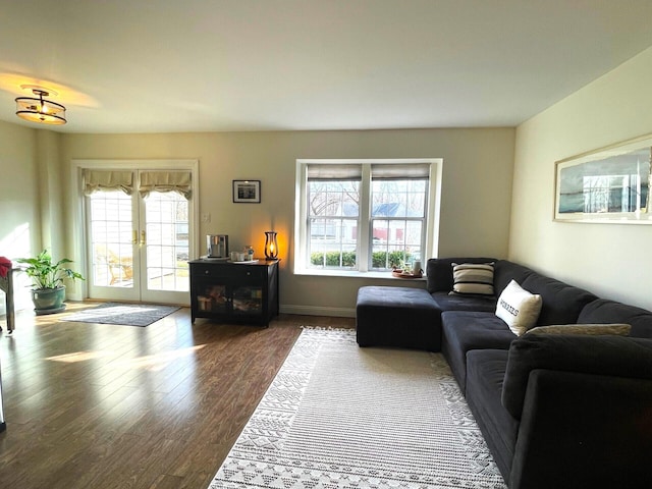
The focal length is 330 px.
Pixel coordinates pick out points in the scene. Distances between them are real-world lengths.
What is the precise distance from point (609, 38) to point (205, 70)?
102 inches

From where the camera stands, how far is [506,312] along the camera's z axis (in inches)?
104

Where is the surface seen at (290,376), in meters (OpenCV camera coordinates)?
(-0.29, 1.07, 2.65)

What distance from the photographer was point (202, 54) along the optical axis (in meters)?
2.16

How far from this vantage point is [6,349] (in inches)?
119

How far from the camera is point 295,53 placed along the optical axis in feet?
6.96

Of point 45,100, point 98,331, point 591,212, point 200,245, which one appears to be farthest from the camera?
point 200,245

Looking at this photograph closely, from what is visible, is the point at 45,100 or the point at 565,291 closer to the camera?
the point at 565,291

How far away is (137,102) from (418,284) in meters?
3.66

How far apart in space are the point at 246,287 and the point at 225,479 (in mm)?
2398

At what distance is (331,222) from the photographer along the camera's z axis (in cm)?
451

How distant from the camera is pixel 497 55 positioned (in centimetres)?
210

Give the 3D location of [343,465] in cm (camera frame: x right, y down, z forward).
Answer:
(9, 117, 173)

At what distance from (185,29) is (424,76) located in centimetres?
164

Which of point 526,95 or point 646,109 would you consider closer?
point 646,109

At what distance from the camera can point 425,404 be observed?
7.48ft

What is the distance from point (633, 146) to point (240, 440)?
3.02m

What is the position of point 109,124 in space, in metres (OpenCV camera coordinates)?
(-2.66, -1.47, 4.00)

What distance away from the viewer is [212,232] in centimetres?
441

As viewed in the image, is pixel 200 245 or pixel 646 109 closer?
pixel 646 109

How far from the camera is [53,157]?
445 centimetres

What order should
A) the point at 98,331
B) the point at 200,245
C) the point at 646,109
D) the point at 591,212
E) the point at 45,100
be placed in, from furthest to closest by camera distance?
the point at 200,245 → the point at 98,331 → the point at 45,100 → the point at 591,212 → the point at 646,109

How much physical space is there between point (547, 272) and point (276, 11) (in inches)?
122
